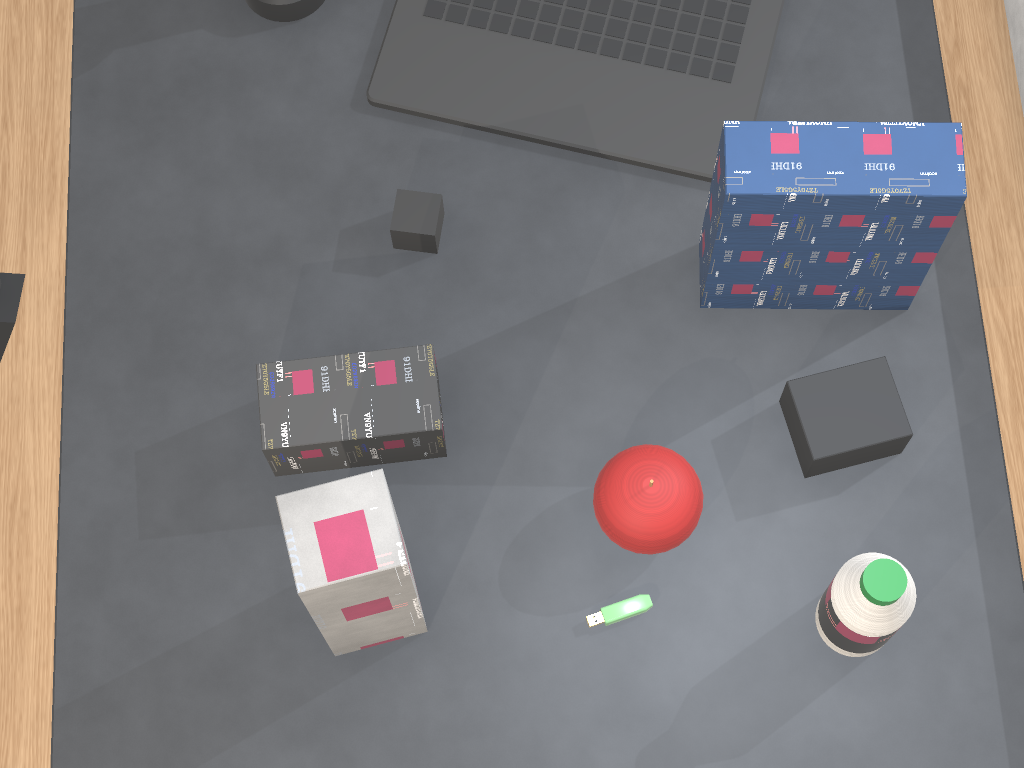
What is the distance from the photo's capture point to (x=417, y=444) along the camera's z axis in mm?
1322

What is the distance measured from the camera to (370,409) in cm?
130.0

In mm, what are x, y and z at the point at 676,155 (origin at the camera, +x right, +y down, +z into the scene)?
(133, -185, 1429)

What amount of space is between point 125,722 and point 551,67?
0.62m

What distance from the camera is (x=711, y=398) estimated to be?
4.503 ft

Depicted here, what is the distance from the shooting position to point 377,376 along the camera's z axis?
130.9cm

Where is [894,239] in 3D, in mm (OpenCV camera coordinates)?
(275, -104, 1266)

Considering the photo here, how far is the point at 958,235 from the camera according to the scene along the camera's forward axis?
4.642 feet

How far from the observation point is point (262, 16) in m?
1.49

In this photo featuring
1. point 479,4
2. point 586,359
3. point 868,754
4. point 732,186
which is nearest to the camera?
point 732,186

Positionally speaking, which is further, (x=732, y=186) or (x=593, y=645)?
(x=593, y=645)

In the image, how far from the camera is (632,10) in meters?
1.48

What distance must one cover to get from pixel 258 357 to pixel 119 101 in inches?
10.27

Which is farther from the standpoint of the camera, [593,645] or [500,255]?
[500,255]

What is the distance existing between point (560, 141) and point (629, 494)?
32.5 centimetres

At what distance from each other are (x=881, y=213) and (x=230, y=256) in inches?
20.52

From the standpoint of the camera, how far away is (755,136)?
121.5 centimetres

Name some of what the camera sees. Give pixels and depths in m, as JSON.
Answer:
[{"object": "box", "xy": [828, 213], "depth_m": 1.227}, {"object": "cube", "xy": [417, 221], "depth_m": 1.387}]
